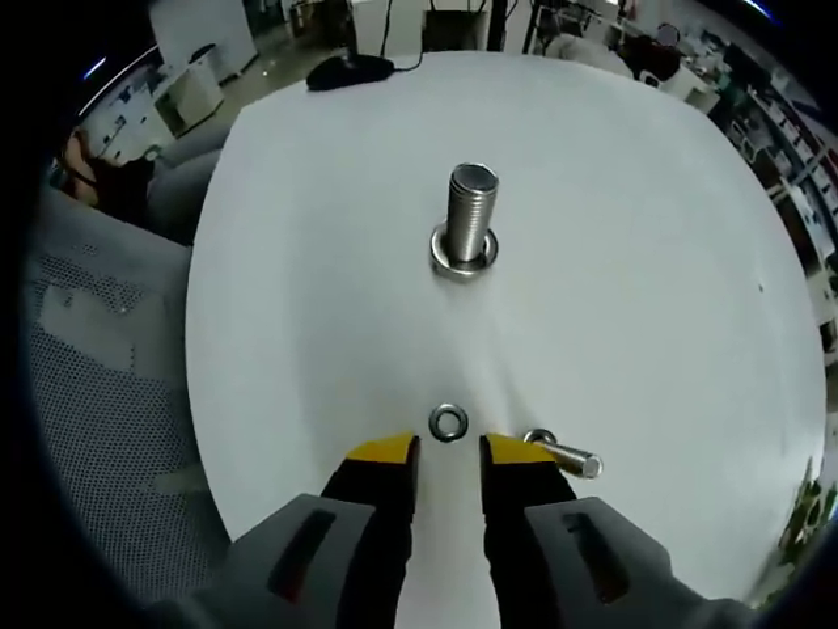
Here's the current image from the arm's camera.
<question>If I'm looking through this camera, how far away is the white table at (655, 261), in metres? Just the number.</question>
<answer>0.163</answer>
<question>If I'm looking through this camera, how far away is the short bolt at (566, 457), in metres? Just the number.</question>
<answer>0.082</answer>
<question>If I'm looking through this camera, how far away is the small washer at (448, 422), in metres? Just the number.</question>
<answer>0.128</answer>
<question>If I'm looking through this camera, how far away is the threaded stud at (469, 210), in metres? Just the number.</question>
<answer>0.104</answer>
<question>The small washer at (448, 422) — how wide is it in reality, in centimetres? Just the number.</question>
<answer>1.9</answer>
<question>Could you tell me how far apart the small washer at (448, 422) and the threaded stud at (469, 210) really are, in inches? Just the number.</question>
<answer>3.8</answer>
